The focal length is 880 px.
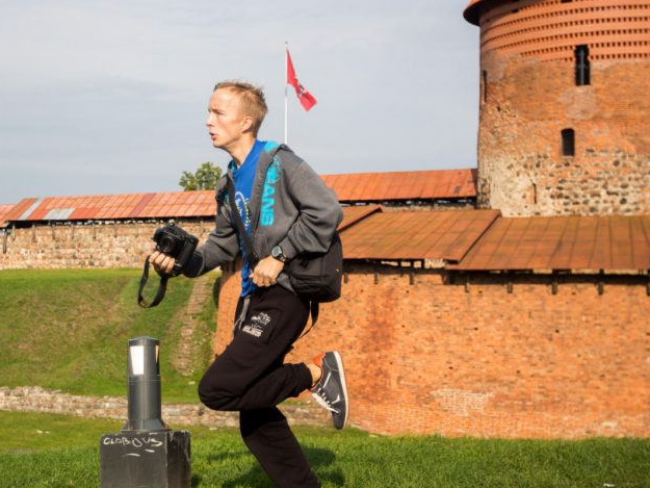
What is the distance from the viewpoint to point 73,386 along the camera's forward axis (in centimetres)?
2204

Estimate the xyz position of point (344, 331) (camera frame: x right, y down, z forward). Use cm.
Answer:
(42, 185, 1856)

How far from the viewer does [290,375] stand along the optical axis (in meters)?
4.62

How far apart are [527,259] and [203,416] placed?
307 inches

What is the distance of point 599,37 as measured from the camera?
22.4m

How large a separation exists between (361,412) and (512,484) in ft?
43.4

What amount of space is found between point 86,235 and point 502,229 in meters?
25.1

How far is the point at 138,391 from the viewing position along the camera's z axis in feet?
16.5

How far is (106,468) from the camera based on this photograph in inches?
191

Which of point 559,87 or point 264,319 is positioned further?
point 559,87

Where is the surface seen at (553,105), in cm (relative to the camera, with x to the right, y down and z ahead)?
(597, -361, 2282)

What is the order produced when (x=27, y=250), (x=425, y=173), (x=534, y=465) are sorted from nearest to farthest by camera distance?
(x=534, y=465), (x=425, y=173), (x=27, y=250)

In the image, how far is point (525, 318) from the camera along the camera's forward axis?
16.4m

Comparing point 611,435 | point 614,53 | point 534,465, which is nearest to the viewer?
point 534,465

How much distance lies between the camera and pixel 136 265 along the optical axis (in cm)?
3820

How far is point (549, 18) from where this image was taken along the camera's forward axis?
75.5 feet

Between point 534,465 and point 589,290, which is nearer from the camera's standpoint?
point 534,465

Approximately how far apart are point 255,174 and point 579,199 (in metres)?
19.2

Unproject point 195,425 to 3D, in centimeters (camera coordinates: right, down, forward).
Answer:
(-279, 388, 1885)

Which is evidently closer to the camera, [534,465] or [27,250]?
[534,465]

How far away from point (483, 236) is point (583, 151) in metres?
5.79

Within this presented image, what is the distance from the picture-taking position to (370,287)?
18.2 m

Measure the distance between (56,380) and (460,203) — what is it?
14.1 meters
